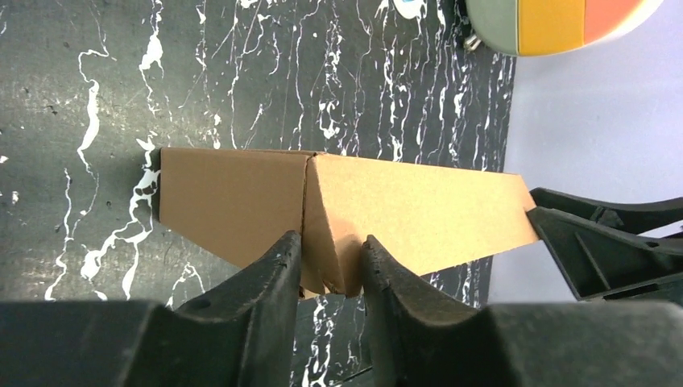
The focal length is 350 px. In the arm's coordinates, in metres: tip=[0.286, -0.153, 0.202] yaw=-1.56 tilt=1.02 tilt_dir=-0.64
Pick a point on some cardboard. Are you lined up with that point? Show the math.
Cardboard: at (444, 214)
Where the gripper would land if lowered straight down: (329, 238)
Offset right in the picture ≈ 0.088 m
Offset up in the picture ≈ 0.000 m
Picture right, in the arm's axes = (cos(yaw), sin(yaw)) = (cos(-1.56), sin(-1.56)) = (0.011, -1.000)
Picture up, in the arm's axes = (-sin(yaw), cos(yaw)) = (1.000, 0.011)
Move = offset right · picture right + offset up · picture up = 0.088 · (0.011, -1.000) + 0.000 · (1.000, 0.011) = (0.001, -0.088) m
New position = tip + move = (0.286, -0.153) + (0.001, -0.088) = (0.287, -0.241) m
Length of the move = √(0.001² + (-0.088)²) = 0.088 m
Lined up (within 0.02 m)? 0.088 ≥ 0.02, so no
